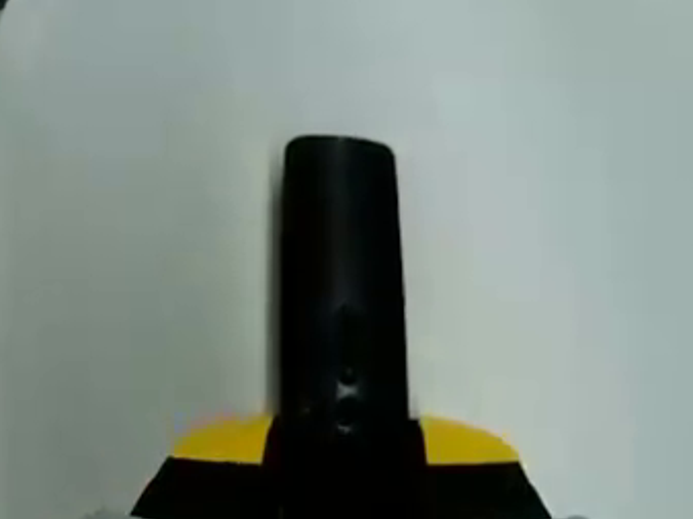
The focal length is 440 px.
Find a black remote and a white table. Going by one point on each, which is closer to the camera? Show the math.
Black remote: pixel (341, 339), depth: about 10.9 cm
White table: pixel (605, 93), depth: about 16.6 cm
Depths: 10.9 < 16.6
Closer: black remote
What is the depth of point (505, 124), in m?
0.159
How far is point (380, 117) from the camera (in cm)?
16.0
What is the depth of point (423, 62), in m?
0.169
